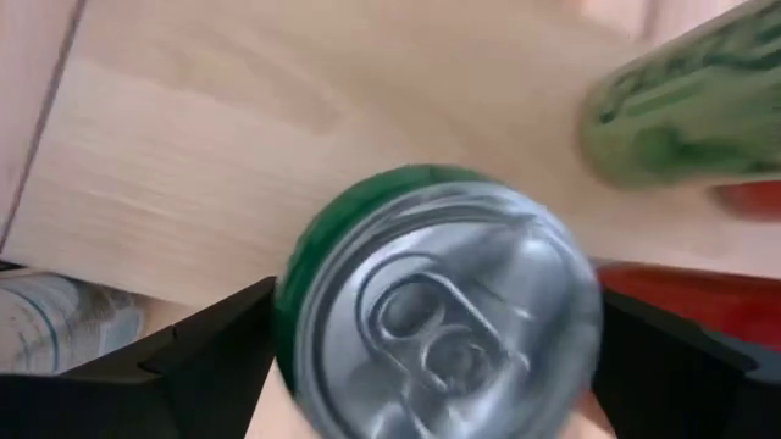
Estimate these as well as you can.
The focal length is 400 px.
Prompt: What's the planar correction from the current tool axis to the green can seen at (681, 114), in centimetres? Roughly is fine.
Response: right by 10 cm, up by 4 cm

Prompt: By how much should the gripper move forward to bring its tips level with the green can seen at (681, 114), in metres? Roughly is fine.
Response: 0.06 m

